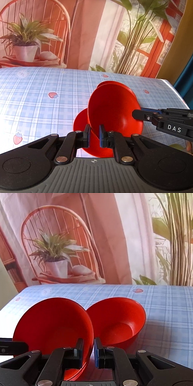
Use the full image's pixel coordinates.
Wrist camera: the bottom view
- The red bowl at (54, 323) and the spot at (123, 259): distance?
- ~37.0 cm
- At what distance from the camera does the spot at (183, 201) appear?
- ~28.7 cm
- depth of the spot at (81, 274) relative to the red bowl at (54, 323), how much more
- ~42.2 cm
- How far is the spot at (24, 290) from the spot at (183, 201)?
- ~69.0 cm
- What's the distance to the spot at (123, 259) from the camera position?
- ~49.4 cm
